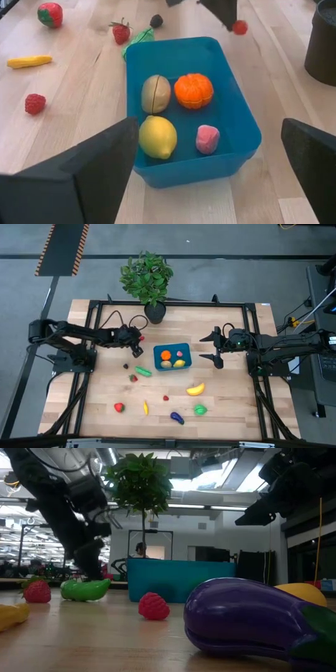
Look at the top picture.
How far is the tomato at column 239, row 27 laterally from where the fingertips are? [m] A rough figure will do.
right by 0.08 m
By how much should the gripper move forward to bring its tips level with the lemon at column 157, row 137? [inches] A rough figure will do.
5 in
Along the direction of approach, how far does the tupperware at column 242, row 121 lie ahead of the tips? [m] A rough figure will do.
0.14 m
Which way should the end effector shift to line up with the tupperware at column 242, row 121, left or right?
right
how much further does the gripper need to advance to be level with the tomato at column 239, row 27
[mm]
343 mm
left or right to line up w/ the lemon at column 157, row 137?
left
